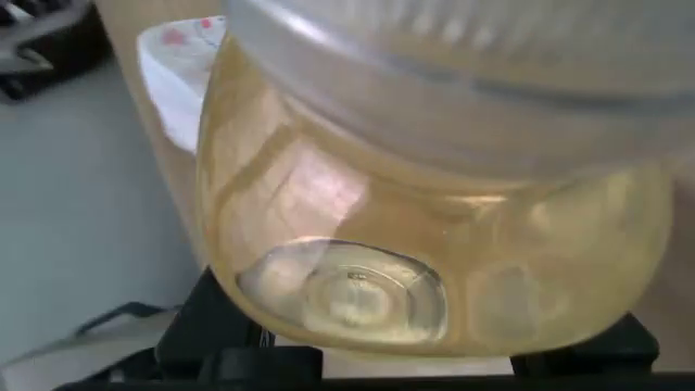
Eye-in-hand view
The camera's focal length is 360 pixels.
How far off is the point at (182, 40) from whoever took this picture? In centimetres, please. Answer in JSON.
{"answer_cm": 42.6}
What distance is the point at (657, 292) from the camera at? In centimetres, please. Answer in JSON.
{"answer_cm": 35.0}
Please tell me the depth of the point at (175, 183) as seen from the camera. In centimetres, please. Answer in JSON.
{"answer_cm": 39.8}
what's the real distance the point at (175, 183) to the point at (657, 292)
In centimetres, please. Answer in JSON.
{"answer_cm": 51.4}
